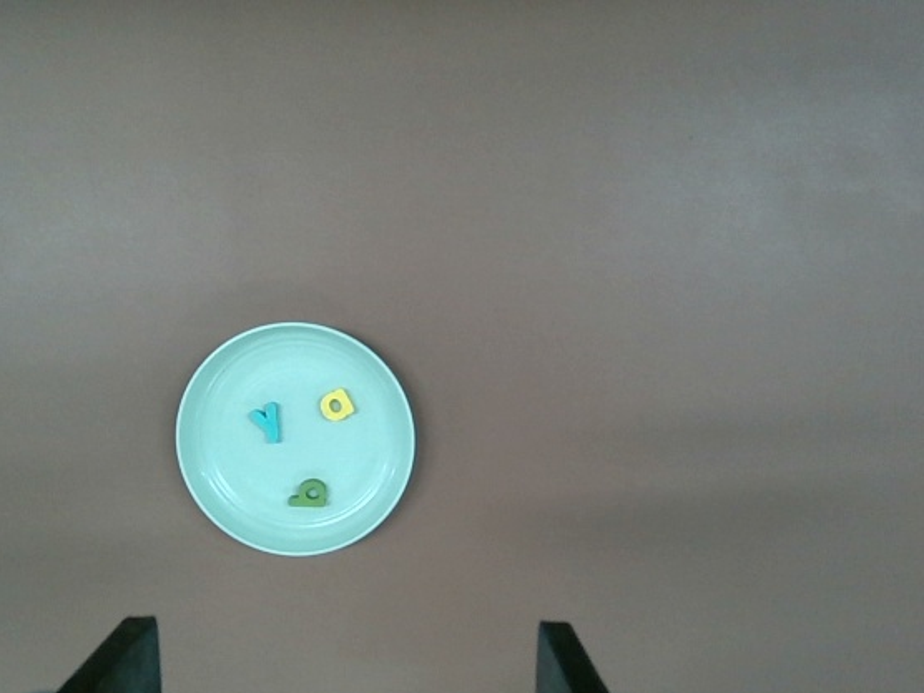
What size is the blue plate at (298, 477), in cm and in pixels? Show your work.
Real size ≈ 19.9 cm
Opposite edges: (176, 438), (414, 438)
Size in the image = 414 − 176 = 238 px
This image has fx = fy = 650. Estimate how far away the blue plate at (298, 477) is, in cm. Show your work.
Distance from the camera = focal length × real size / size in the image = 650 × 19.9 / 238 = 54.3 cm
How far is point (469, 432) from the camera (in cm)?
55.6
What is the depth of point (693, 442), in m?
0.55
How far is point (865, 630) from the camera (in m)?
0.58
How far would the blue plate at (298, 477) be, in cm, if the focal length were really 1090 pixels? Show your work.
Distance from the camera = focal length × real size / size in the image = 1090 × 19.9 / 238 = 91.1 cm
